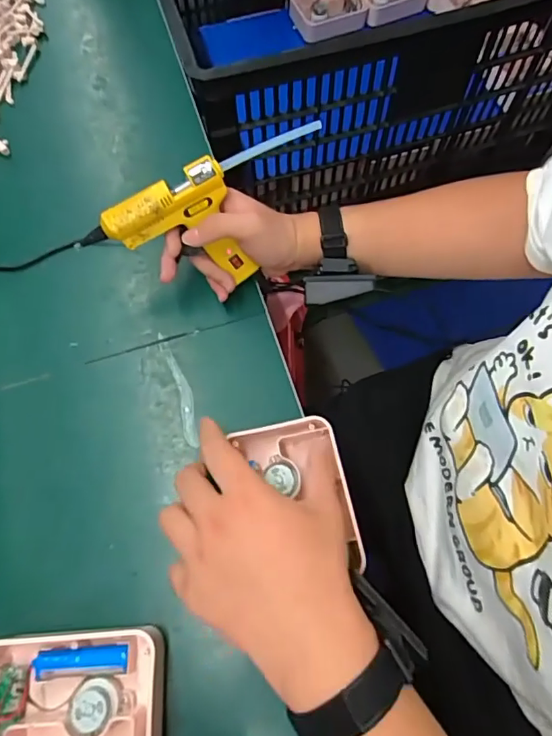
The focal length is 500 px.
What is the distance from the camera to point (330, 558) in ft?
1.13

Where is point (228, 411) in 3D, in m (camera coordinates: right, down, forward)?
(-0.045, 0.038, 0.485)

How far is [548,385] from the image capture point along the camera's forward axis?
324 mm

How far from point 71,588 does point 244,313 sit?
0.28 m

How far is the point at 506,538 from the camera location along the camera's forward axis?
402 millimetres

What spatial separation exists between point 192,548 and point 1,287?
35.3 centimetres

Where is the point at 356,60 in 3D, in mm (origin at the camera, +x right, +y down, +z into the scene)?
(98, -371, 562)

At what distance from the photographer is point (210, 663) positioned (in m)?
0.43

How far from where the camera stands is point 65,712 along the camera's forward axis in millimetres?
390

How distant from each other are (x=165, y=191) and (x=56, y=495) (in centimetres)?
28.7

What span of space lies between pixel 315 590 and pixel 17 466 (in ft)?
0.99

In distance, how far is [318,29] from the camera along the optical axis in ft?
2.86

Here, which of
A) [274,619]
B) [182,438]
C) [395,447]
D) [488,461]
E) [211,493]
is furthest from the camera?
[395,447]

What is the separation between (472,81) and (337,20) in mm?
348

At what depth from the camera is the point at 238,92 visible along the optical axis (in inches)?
22.03

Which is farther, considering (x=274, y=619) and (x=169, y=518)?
(x=169, y=518)

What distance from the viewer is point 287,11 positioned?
35.62 inches

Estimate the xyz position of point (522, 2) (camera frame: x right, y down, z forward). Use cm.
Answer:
(29.9, -44.5, 55.8)

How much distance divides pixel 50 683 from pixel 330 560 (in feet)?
0.77

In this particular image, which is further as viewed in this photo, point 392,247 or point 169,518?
point 392,247

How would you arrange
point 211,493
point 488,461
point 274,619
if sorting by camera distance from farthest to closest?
point 488,461 > point 211,493 > point 274,619

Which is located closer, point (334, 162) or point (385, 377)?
point (385, 377)

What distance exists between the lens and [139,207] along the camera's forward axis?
43.2cm
